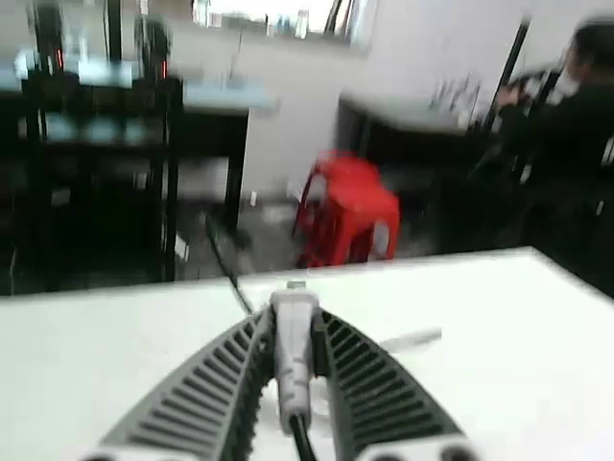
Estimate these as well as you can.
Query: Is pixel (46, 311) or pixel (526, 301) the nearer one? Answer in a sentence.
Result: It's pixel (46, 311).
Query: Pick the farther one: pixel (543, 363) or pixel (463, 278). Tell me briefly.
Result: pixel (463, 278)
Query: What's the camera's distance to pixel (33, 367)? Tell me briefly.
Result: Roughly 0.307 m from the viewpoint.
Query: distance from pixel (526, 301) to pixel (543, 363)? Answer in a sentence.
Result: They're about 0.083 m apart.
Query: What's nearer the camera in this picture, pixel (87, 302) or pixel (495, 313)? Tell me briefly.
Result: Pixel (87, 302), it seems.
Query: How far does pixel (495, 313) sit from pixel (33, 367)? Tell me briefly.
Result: About 0.410 m apart.
